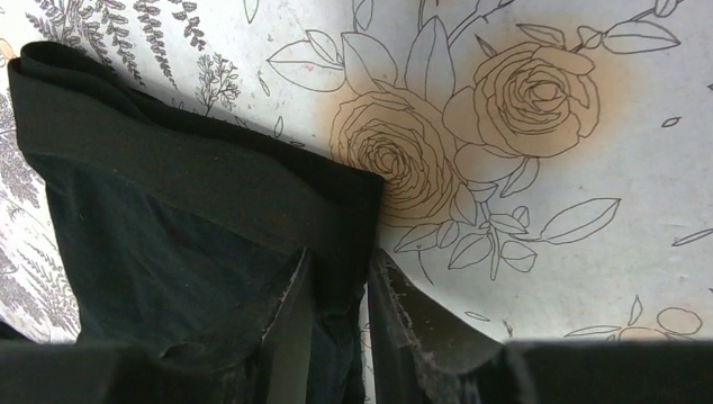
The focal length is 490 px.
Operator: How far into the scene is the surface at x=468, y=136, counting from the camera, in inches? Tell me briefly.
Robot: The z-distance from the camera to the surface at x=468, y=136 is 4.6 inches.
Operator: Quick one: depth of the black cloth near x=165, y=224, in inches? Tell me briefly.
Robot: Along the camera's viewing axis, the black cloth near x=165, y=224 is 7.6 inches out.
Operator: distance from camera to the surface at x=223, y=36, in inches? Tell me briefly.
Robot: Along the camera's viewing axis, the surface at x=223, y=36 is 5.6 inches out.
